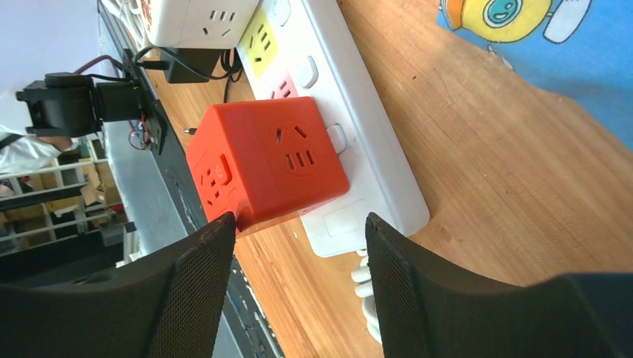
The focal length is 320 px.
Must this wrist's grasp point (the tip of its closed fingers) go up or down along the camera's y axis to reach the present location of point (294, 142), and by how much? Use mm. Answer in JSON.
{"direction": "up", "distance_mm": 37}

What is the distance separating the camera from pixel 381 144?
164 mm

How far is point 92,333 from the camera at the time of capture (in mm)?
55

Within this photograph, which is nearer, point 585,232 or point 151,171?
point 585,232

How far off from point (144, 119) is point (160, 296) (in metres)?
0.527

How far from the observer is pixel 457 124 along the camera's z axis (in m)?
0.153

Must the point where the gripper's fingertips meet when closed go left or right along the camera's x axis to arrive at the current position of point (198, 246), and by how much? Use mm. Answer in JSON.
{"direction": "left", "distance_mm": 30}

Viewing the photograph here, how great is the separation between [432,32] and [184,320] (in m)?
0.157

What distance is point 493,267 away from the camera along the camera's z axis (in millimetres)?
154

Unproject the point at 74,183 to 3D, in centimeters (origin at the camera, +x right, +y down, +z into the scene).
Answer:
(-264.8, 7.3, 352.0)

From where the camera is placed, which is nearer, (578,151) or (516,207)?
(578,151)

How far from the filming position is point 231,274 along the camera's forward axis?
41.3 centimetres

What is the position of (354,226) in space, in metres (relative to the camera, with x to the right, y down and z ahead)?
(0.023, 0.027, 0.177)

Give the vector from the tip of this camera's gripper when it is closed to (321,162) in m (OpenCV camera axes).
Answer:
(0.010, -0.027, 0.016)

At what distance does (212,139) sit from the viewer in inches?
5.83

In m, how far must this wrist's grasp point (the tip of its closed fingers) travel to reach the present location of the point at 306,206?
0.007

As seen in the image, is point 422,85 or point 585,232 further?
point 422,85

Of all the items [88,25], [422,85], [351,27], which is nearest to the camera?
[422,85]

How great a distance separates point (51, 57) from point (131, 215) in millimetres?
421

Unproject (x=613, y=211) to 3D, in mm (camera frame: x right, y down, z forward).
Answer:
(109, 13, 116)

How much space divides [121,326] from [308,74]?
14.9 centimetres

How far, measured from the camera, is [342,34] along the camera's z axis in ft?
0.579

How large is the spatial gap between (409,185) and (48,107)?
0.499 meters

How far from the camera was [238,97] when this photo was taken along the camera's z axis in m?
0.304

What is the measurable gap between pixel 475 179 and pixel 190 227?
17.37 inches

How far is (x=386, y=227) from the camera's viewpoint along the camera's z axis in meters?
0.120

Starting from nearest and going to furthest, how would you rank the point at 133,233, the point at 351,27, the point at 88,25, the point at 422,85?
the point at 422,85 → the point at 351,27 → the point at 88,25 → the point at 133,233
